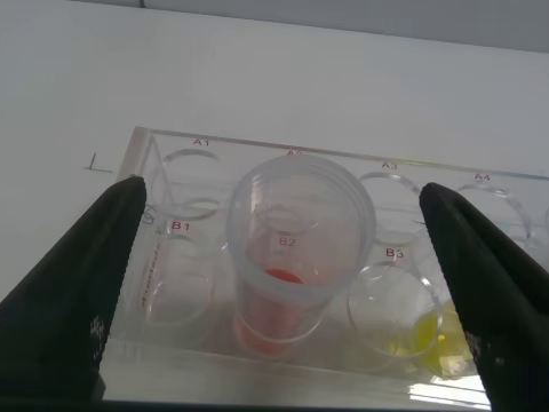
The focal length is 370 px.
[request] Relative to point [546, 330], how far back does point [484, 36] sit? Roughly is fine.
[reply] Approximately 218 millimeters.
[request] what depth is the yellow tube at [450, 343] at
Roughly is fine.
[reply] Approximately 159 millimeters.
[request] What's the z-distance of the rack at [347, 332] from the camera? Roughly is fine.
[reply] I'd say 178 millimeters.
